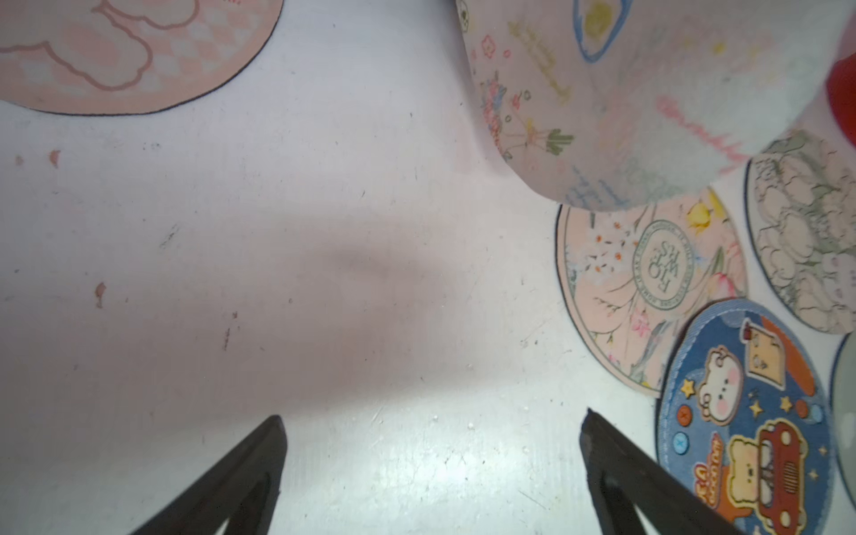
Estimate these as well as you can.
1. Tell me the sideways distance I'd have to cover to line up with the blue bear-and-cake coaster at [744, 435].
The arm's lateral step to align the jaws with the blue bear-and-cake coaster at [744, 435] is 232 millimetres to the right.
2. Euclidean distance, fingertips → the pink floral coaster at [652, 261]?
The distance from the fingertips to the pink floral coaster at [652, 261] is 213 millimetres.
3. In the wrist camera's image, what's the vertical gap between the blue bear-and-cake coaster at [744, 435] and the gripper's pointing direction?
In the eye-in-hand camera, the up/down gap between the gripper's aim and the blue bear-and-cake coaster at [744, 435] is 117 millimetres down.
